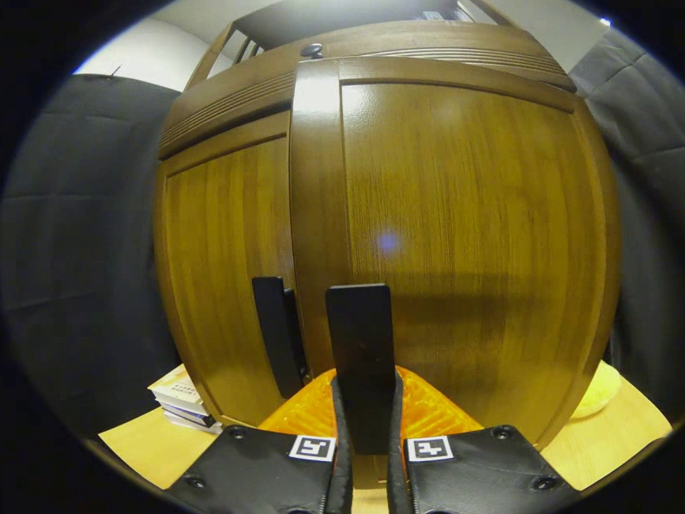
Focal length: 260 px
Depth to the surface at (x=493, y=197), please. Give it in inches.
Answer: 6.0 in
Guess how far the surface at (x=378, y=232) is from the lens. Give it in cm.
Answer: 17.5 cm
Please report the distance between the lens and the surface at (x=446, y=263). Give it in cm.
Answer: 16.9 cm
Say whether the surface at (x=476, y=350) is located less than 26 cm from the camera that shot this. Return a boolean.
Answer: true
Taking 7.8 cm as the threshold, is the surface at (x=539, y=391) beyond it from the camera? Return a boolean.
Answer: true
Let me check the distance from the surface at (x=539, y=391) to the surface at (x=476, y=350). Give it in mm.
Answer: 103 mm
